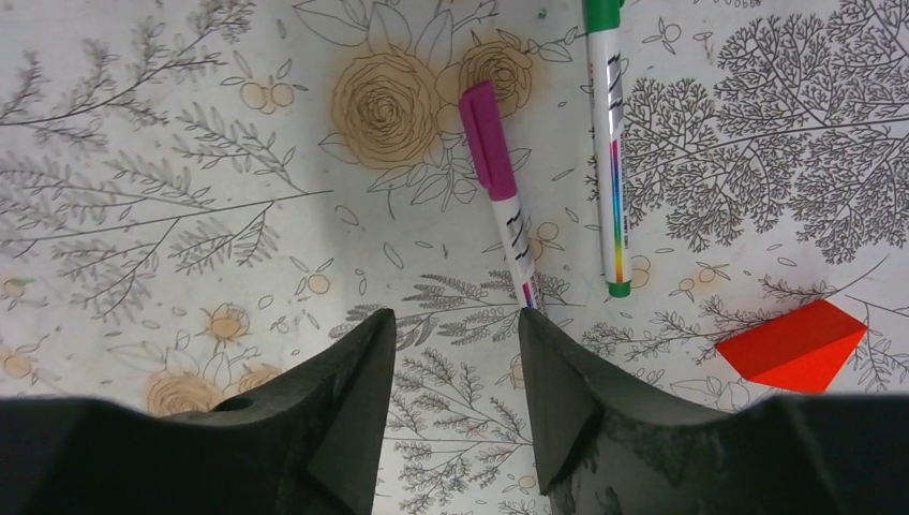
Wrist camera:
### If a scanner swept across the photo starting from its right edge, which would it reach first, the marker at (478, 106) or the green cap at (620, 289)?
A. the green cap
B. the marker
A

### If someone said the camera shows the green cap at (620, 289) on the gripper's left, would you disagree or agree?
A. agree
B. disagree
B

